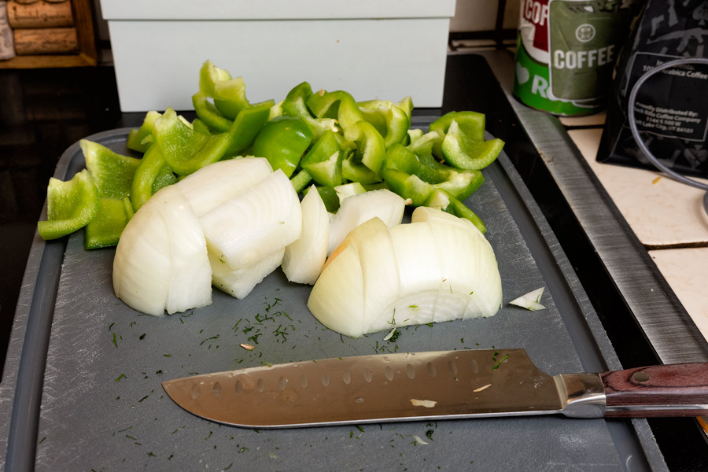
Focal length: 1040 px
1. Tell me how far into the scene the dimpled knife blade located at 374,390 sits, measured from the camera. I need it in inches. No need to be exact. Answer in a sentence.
The image puts the dimpled knife blade located at 374,390 at a depth of 19 in.
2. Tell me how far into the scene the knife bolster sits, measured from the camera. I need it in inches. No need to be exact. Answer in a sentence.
The image puts the knife bolster at a depth of 18 in.
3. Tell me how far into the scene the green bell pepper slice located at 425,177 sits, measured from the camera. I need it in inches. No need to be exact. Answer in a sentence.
The image puts the green bell pepper slice located at 425,177 at a depth of 23 in.
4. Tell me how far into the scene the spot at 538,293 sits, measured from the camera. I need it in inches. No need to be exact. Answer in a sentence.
The image puts the spot at 538,293 at a depth of 21 in.
